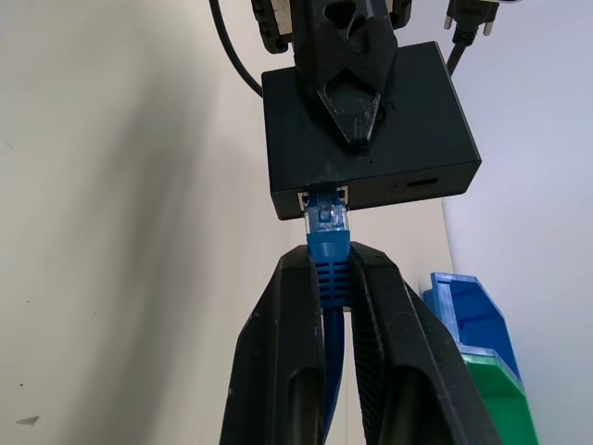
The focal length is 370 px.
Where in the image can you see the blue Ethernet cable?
[325, 249]

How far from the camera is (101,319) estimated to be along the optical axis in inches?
6.80

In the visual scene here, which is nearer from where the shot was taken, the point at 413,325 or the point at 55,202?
the point at 413,325

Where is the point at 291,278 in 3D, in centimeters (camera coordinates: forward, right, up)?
(7.6, 0.0, -1.2)

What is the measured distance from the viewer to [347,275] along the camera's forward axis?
88 millimetres

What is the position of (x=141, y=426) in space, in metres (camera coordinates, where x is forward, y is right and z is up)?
(0.171, -0.071, -0.097)

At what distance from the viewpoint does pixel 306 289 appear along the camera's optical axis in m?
0.073

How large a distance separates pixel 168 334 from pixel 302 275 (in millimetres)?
149

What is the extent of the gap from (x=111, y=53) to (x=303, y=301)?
9.47 inches

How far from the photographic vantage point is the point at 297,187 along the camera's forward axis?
9.4cm

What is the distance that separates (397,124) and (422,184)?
0.060 feet

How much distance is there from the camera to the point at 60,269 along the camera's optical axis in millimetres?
165

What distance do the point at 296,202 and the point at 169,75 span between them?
0.225 meters

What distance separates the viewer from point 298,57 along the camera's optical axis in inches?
4.40

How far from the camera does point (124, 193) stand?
0.679ft

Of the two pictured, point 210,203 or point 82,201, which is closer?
point 82,201

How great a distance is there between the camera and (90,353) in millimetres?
164

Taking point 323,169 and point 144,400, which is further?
point 144,400
